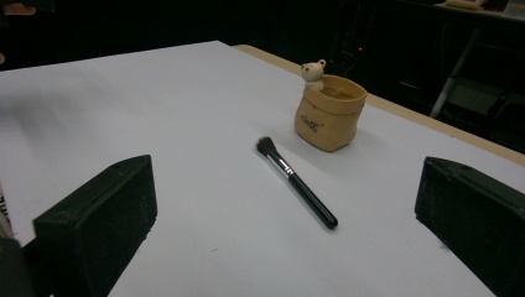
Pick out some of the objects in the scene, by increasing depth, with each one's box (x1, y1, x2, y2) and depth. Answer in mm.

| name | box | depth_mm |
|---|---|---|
| tan bear pot | [295, 74, 368, 152] | 327 |
| black makeup brush | [256, 136, 338, 229] | 336 |

